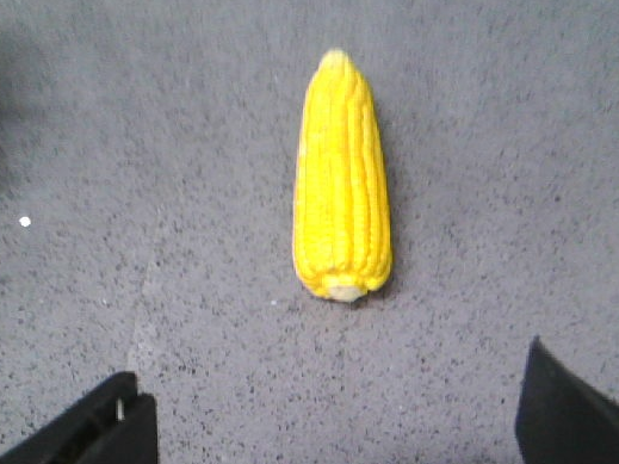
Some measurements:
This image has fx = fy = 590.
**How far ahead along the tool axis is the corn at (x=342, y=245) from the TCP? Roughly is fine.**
17 cm

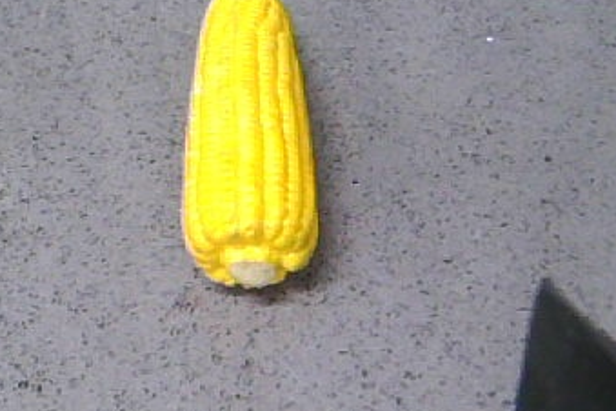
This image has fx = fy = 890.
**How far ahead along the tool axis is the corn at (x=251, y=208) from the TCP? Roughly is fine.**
19 cm

